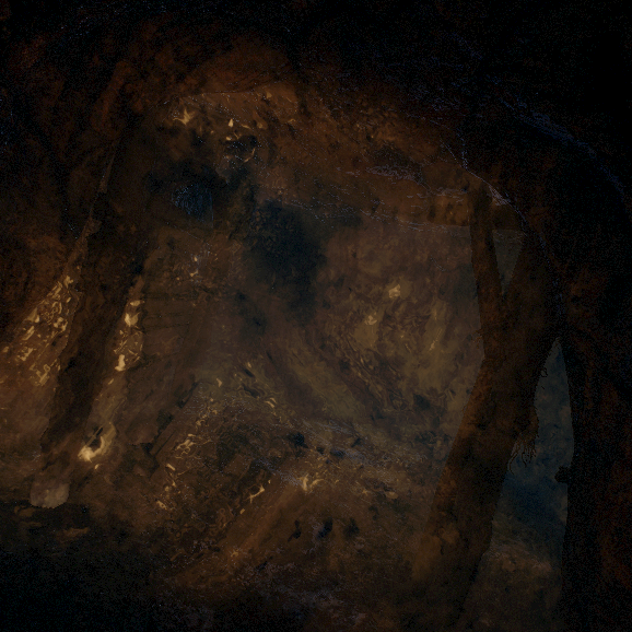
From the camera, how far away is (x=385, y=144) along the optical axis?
3.97 metres

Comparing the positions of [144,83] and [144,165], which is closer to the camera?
[144,83]

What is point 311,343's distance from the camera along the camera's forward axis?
8288mm

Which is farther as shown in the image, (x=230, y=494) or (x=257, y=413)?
(x=257, y=413)

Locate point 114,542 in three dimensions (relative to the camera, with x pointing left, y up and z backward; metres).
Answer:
(1.90, -2.15, -3.28)

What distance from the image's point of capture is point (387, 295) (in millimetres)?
8198

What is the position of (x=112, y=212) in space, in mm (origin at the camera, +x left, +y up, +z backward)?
(1910, 966, -3302)

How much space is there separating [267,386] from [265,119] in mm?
5911

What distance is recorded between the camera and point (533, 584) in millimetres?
4261

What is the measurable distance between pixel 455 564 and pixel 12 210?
504 centimetres

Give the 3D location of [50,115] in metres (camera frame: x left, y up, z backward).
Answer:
(2.13, 1.61, -2.84)

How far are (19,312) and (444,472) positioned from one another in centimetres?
447

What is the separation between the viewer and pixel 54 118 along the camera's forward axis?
9.39 feet

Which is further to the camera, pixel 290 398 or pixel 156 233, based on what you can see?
pixel 290 398

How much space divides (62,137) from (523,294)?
4.38 m

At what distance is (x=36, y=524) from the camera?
10.6 ft

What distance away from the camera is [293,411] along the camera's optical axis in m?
7.96

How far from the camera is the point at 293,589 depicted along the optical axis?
131 inches

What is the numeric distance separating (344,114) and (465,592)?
4.91 m

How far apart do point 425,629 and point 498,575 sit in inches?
63.0

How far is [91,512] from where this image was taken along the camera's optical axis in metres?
3.59

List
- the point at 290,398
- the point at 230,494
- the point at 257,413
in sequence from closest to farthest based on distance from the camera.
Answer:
the point at 230,494 < the point at 257,413 < the point at 290,398

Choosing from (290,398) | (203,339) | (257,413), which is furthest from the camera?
(290,398)
